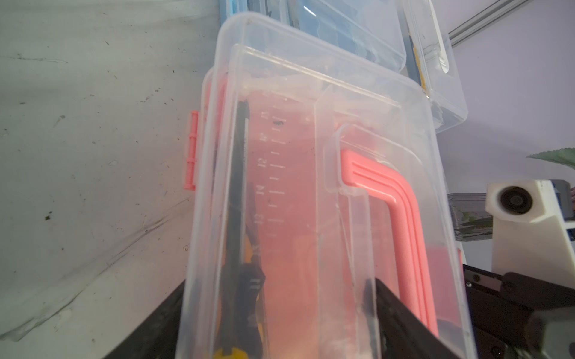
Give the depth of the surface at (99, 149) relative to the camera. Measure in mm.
146 mm or so.
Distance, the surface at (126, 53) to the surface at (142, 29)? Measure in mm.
Just about 27 mm.
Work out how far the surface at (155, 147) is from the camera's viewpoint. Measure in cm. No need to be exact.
Depth: 17 cm.
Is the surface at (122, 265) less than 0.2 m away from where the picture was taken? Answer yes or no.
Yes.
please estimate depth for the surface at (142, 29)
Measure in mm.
Close to 176 mm.
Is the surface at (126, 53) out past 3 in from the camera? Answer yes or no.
Yes.
